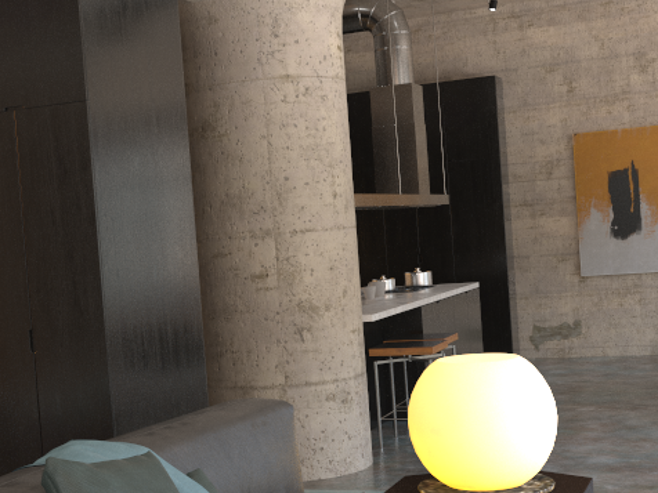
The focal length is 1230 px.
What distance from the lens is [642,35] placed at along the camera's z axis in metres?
13.0

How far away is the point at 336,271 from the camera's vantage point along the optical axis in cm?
774

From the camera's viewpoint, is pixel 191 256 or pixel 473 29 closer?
pixel 191 256

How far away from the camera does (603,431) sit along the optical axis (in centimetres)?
874

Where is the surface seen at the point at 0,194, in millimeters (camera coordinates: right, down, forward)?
(-1438, -233, 5280)

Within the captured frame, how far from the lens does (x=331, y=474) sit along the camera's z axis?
7665 millimetres

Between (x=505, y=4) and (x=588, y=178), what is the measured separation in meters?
2.06

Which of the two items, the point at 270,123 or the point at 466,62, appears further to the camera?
the point at 466,62

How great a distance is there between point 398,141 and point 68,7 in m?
6.14

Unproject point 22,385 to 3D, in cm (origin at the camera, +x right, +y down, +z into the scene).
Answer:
(-135, 61, 528)

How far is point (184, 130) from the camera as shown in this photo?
238 inches

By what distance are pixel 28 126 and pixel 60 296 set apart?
75 centimetres

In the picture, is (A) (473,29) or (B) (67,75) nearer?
(B) (67,75)

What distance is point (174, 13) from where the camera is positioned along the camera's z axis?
19.8 ft

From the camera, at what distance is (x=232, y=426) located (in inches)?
110

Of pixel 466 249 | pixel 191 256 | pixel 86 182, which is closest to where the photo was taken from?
pixel 86 182

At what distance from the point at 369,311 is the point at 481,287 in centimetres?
465

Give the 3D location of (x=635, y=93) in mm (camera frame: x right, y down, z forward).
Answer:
(3112, -1563, 13060)

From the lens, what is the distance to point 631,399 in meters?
10.1

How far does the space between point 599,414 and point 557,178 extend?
14.3ft

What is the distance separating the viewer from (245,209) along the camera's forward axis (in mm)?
7592

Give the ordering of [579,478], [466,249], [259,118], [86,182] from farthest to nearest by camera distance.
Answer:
[466,249] > [259,118] > [86,182] > [579,478]

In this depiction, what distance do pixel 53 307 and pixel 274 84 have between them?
2800mm
